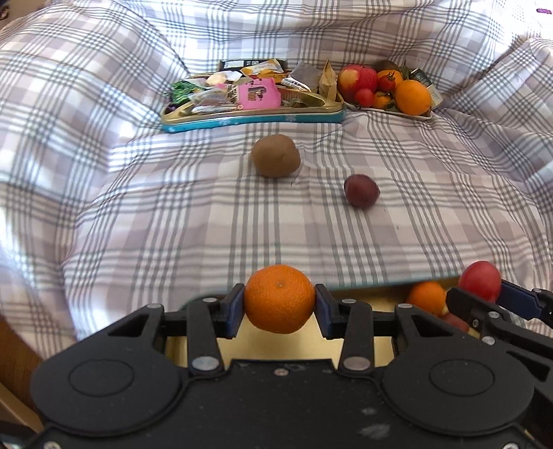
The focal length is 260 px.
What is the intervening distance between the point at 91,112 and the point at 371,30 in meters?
0.545

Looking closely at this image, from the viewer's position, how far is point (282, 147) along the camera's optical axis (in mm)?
283

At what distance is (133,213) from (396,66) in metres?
0.557

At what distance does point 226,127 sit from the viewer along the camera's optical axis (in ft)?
1.180

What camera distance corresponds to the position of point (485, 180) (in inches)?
12.32

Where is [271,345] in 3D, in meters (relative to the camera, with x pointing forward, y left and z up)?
(0.199, 0.010, -0.099)

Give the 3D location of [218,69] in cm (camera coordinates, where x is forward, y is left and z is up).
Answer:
(45.1, 13.4, 32.5)

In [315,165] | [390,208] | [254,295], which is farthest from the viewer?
[315,165]

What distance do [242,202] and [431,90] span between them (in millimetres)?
487

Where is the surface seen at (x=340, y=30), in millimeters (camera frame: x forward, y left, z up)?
(415, -119, 409)

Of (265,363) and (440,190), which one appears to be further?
(440,190)

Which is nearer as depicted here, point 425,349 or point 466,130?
point 425,349

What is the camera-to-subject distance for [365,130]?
14.81 inches

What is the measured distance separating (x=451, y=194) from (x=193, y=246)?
0.328m

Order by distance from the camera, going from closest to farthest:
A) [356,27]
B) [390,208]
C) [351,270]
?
1. [351,270]
2. [390,208]
3. [356,27]

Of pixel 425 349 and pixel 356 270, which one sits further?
pixel 356 270

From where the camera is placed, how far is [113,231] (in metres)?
0.255

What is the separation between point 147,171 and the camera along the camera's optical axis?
1.032ft

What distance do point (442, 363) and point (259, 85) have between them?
1.377ft

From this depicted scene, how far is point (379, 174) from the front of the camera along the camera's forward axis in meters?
0.309

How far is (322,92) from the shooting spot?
0.391 meters

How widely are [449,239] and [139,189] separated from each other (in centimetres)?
38.2

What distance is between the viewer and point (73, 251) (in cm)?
25.2
